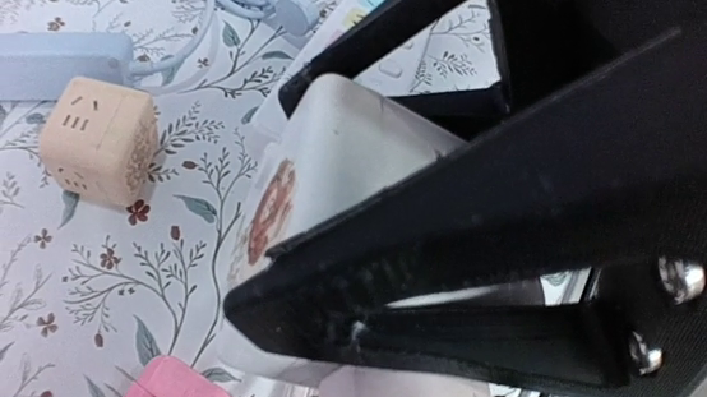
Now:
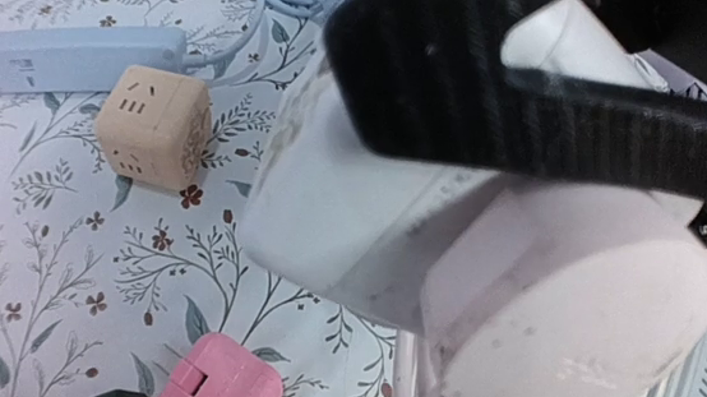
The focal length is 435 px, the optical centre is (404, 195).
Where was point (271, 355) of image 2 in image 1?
[221, 375]
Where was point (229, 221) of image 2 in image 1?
[176, 238]
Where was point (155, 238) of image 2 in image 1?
[102, 256]
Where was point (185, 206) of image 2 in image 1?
[132, 222]
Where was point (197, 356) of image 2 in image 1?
[148, 380]
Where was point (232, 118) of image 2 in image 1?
[180, 128]
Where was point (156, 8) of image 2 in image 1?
[105, 8]
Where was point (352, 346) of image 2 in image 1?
hidden
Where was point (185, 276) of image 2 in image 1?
[134, 296]
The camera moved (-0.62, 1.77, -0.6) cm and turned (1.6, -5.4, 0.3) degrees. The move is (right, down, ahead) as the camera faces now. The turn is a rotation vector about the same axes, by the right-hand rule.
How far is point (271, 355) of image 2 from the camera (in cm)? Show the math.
In image 1: (221, 375)
Lens distortion: too large to triangulate
Depth ≈ 23.3 cm
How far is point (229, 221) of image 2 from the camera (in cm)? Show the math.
In image 1: (176, 238)
Lens distortion: too large to triangulate
Depth ≈ 26.3 cm
